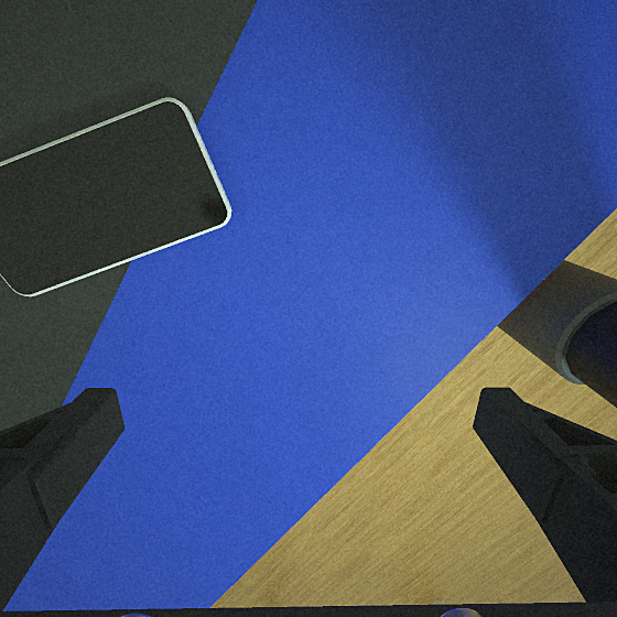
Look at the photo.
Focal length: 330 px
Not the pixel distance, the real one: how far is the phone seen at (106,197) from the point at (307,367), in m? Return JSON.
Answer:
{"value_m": 0.181}
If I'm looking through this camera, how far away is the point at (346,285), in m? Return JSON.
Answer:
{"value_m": 0.244}
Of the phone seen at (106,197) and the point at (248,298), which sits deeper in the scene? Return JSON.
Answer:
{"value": "point at (248,298)"}
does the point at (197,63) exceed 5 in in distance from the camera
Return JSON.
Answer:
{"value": true}
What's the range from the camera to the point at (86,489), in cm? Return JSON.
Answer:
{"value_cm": 30.5}
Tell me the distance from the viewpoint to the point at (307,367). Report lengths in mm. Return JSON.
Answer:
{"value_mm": 271}
